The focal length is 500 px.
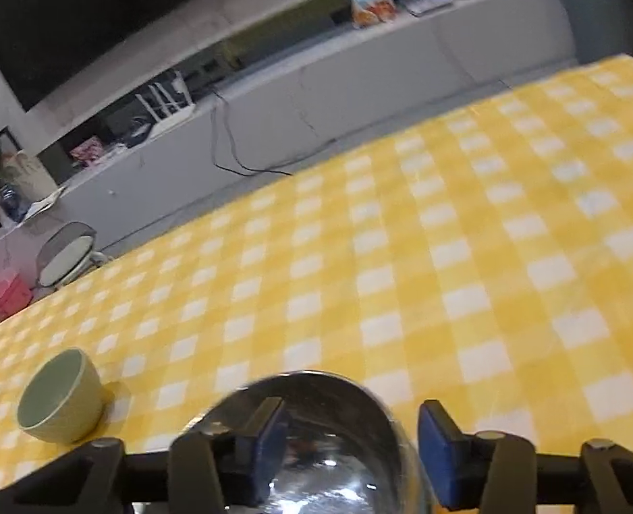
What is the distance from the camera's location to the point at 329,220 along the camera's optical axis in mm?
494

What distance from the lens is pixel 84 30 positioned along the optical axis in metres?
1.605

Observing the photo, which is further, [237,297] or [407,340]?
[237,297]

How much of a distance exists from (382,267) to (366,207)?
0.101 m

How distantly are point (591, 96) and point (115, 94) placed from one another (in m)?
1.820

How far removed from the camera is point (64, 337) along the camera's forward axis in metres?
0.581

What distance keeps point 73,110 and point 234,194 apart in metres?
0.840

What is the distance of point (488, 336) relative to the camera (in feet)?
0.976

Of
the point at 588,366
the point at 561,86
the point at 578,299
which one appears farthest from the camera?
the point at 561,86

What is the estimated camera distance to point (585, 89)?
0.484 metres

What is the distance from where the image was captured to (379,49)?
1539 mm

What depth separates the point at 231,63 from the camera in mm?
1793

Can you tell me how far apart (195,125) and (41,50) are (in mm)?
739

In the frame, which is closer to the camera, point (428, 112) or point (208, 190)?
point (428, 112)

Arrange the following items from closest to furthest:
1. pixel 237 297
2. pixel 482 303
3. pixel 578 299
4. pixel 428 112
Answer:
pixel 578 299 < pixel 482 303 < pixel 237 297 < pixel 428 112

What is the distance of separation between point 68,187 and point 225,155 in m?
0.693

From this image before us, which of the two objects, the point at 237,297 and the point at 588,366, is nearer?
the point at 588,366

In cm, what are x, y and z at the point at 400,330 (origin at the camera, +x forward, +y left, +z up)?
(33.7, -5.7, -5.0)

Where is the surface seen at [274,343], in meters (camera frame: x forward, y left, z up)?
(0.387, 0.033, -0.066)

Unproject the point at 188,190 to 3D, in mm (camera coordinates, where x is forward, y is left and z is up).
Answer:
(1818, 472, 247)

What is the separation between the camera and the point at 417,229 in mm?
418

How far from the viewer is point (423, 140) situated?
54.5 cm

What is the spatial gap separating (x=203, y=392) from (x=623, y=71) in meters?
0.560
